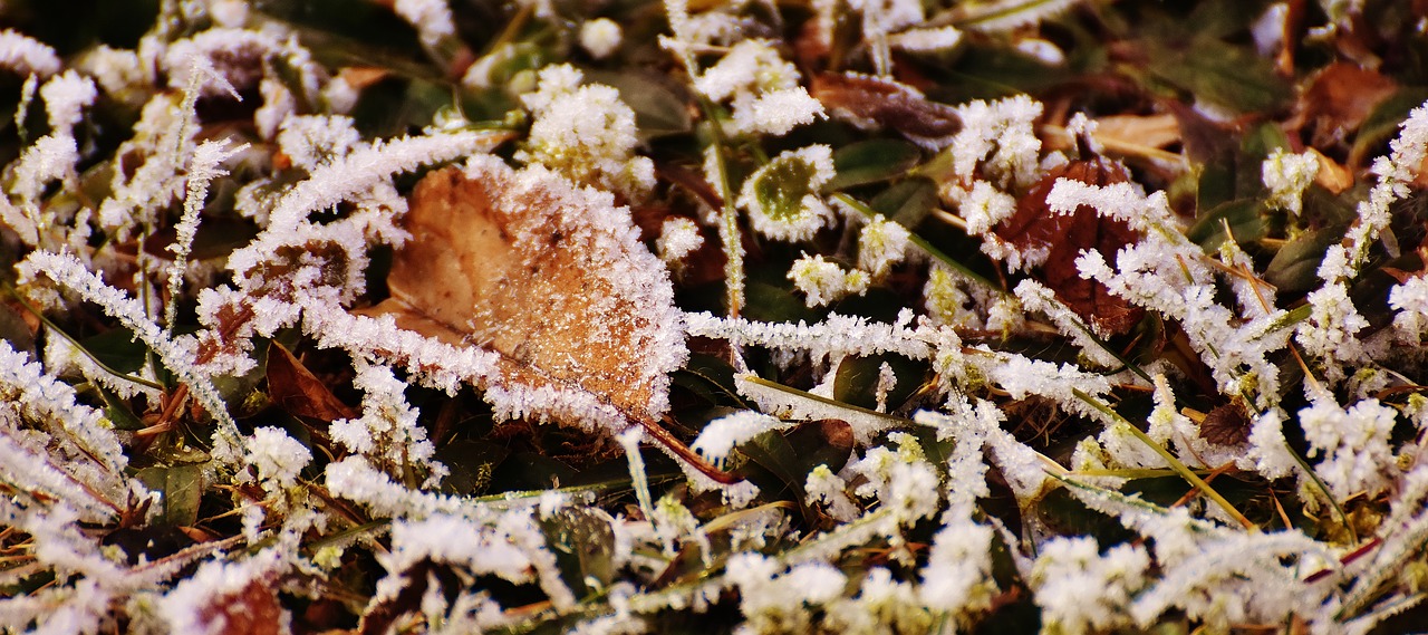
The withered leaf at x=539, y=291 — how wide is it in reality in centimetres? Format: JSON
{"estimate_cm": 2.8}
Please report the distance between the lens and the withered leaf at x=539, y=291. I need it in centimetres. Format: JSON
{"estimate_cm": 13.0}
Work out how far the green leaf at x=1222, y=75 is from the camera's viewpoint. I need it in centimetres. Format: JSON
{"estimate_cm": 14.8}
Estimate the distance from the camera to the brown stem at x=686, y=452. I need it in centimetres. Format: JSON
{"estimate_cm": 11.6}
